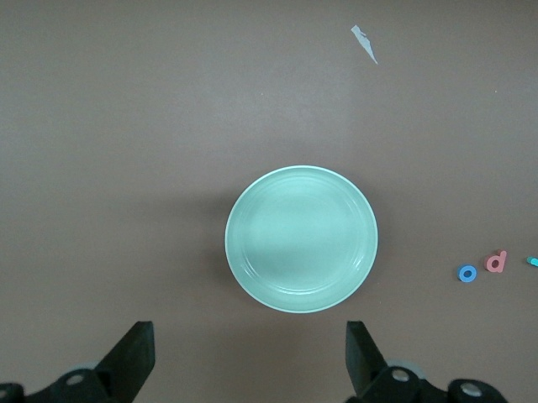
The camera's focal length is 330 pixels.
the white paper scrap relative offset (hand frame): 124 mm right / 252 mm up / 268 mm forward
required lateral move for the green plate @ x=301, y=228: right
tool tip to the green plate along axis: 278 mm
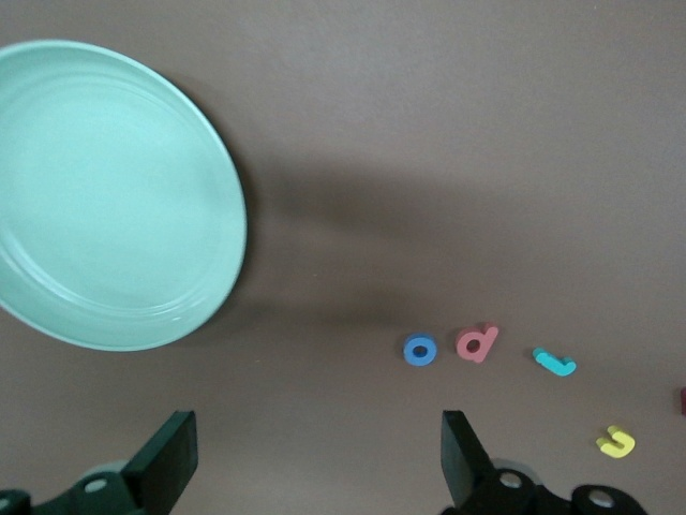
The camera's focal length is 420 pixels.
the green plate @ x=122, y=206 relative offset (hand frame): 143 mm left / 90 mm up / 126 mm forward
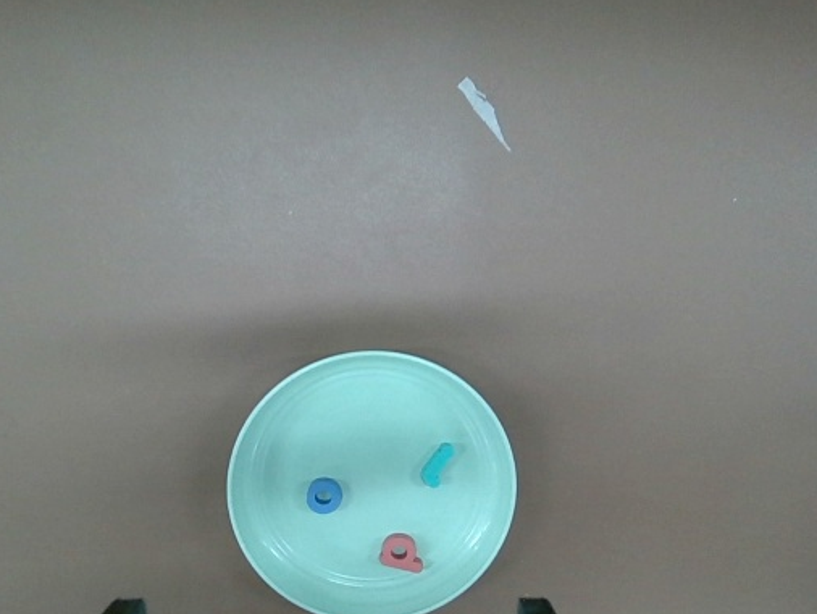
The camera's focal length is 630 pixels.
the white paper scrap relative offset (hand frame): 76 mm right / 224 mm up / 266 mm forward
